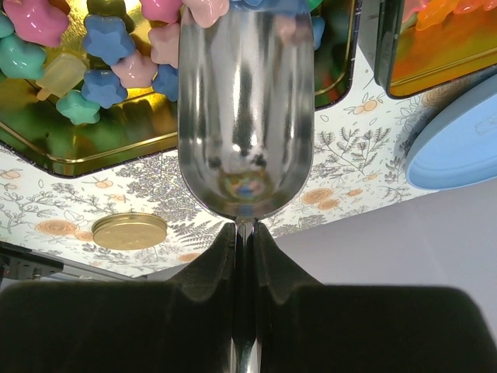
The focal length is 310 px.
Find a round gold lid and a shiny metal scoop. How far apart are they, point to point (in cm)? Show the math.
Round gold lid: pixel (130, 231), depth ≈ 34.7 cm
Shiny metal scoop: pixel (245, 104), depth ≈ 13.4 cm
Difference across the image ≈ 15.9 cm
Depth difference = 34.7 − 13.4 = 21.3 cm
Total distance = √(difference across the image² + depth difference²) = √(15.9² + 21.3²) = 26.6 cm
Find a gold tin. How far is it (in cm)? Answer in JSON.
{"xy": [138, 127], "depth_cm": 17.9}
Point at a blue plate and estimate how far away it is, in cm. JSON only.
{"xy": [453, 155], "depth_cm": 34.4}
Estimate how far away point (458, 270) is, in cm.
44.6
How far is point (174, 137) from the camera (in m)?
0.171
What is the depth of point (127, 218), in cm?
33.2
